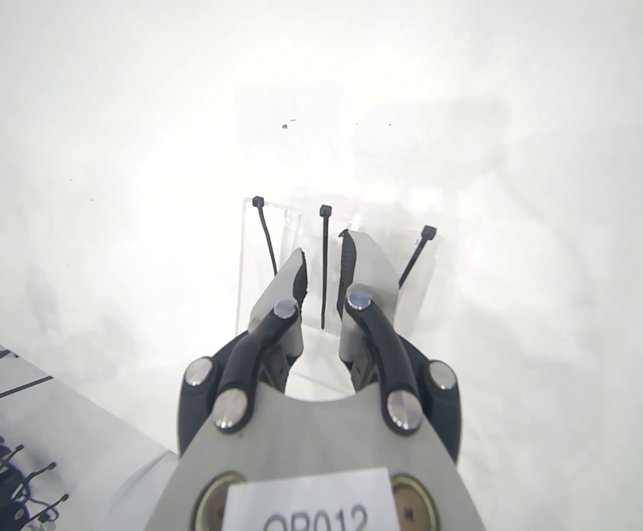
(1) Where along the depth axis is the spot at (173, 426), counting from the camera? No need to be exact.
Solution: The depth is 10 inches.
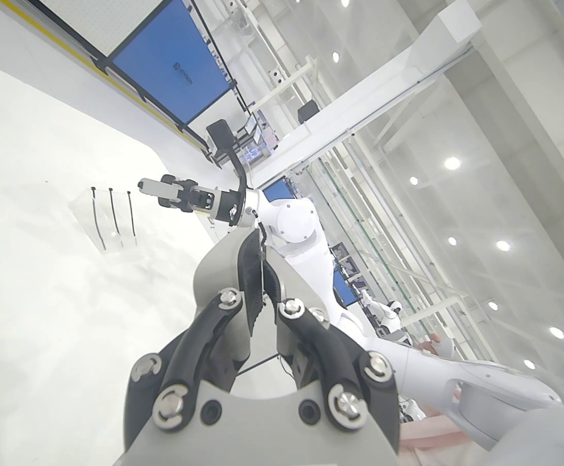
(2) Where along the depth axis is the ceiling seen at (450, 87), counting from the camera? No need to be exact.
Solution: The depth is 120 inches.
